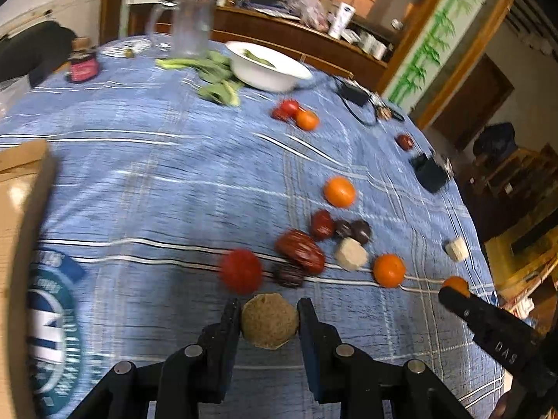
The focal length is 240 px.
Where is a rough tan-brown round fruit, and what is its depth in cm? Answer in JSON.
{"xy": [269, 322], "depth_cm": 10.5}
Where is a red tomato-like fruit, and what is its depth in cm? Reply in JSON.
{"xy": [240, 270], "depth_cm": 15.5}
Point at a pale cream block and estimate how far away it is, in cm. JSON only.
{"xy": [352, 254], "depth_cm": 20.1}
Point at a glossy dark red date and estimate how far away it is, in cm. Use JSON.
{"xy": [300, 250], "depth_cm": 17.8}
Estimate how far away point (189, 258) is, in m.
0.171
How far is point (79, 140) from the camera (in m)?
0.191
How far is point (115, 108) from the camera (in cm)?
22.6
